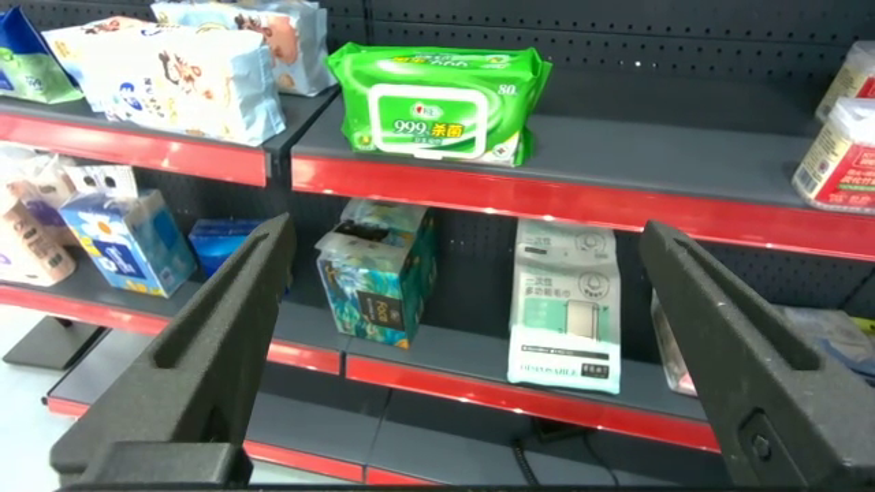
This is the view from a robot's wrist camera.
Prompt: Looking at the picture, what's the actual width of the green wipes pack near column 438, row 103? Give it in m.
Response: 0.105 metres

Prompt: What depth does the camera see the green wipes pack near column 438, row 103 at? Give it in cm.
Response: 41.7 centimetres

